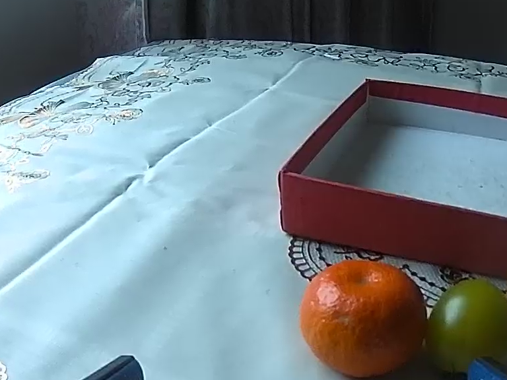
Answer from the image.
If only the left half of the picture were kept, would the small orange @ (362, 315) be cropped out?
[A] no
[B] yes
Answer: B
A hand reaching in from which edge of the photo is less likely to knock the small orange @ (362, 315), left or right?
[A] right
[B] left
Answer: B
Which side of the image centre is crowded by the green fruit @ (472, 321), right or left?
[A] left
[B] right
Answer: B
